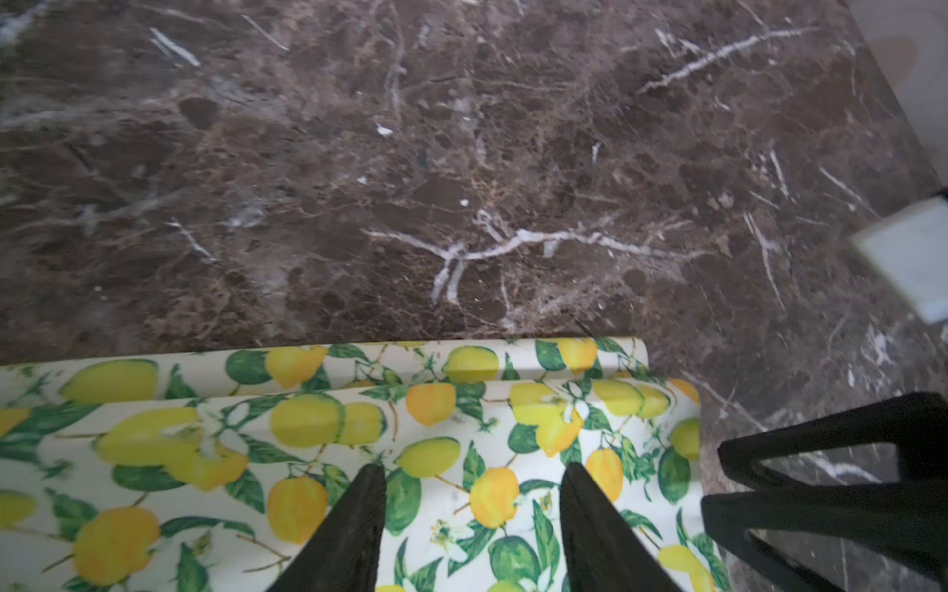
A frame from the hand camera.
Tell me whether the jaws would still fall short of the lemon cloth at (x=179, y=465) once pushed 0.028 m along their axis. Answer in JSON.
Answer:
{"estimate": false}
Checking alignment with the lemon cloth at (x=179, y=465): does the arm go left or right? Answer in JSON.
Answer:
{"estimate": "left"}
